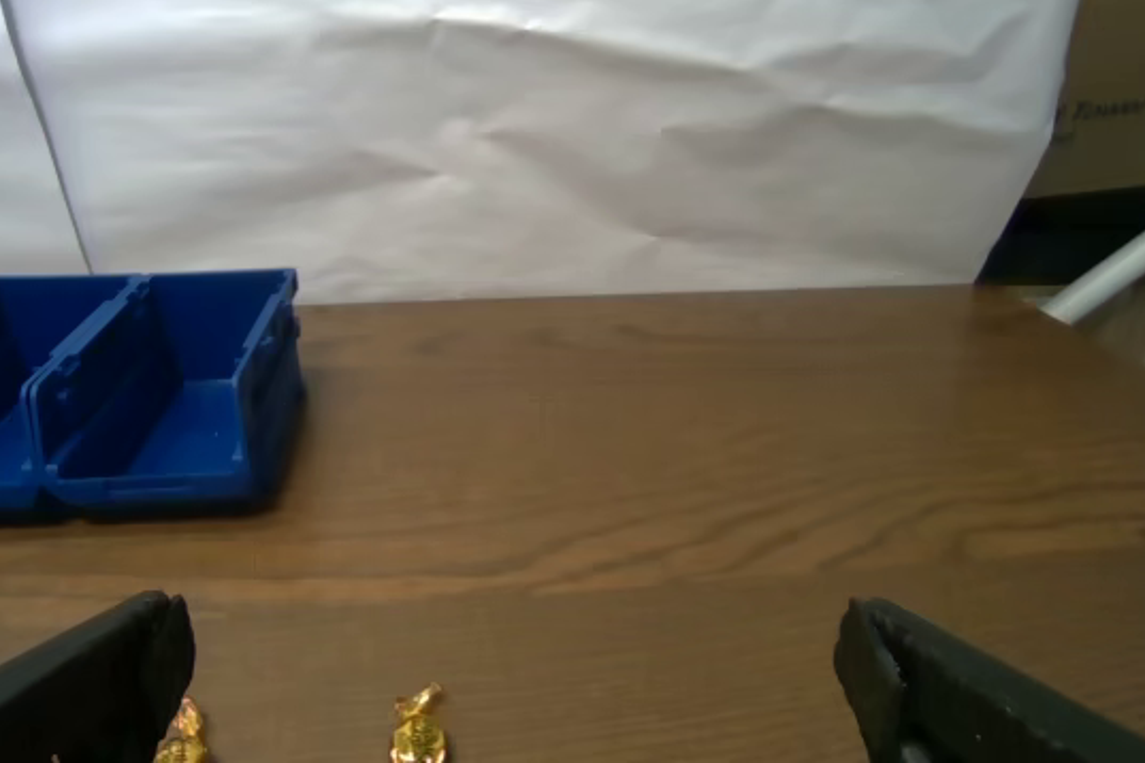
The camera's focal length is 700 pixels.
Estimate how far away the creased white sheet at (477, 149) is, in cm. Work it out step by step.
Real size ≈ 80.6 cm
Edge pixels: (58, 149), (1041, 149)
Size in the image = 1041 - 58 = 983 px
Depth = focal length × real size / size in the image = 700 × 80.6 / 983 = 57.4 cm
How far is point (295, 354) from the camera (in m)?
0.440
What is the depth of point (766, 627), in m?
0.308
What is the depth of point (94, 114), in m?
0.507
